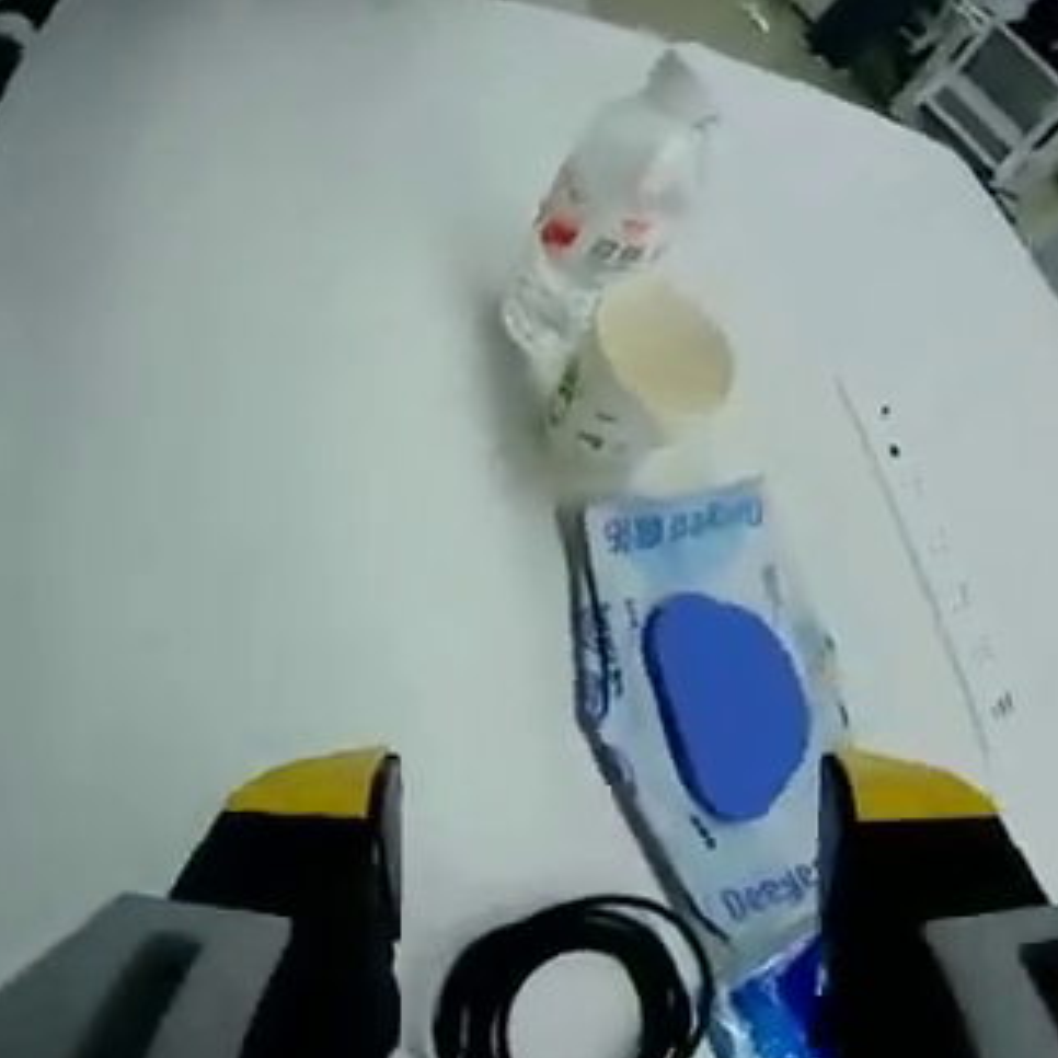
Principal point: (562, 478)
Q1. Assuming the axes x right, y down, z forward, what is the location of the paper cup in cm relative to the camera?
A1. (2.1, -3.1, 28.1)

Q2. Tell me the x, y and z of the bottle as seen from the camera, in cm, with x right, y down, z forward.
A2. (1.3, -10.9, 27.0)

